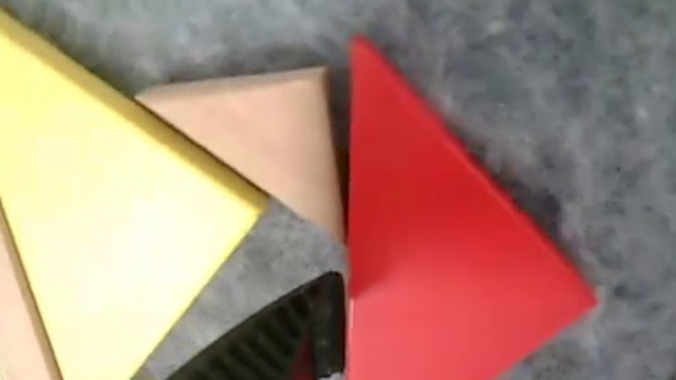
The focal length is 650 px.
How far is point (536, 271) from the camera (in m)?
0.130
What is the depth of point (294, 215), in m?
0.136
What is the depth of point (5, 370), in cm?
14.0
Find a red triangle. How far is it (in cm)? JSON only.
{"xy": [435, 276], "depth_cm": 13.1}
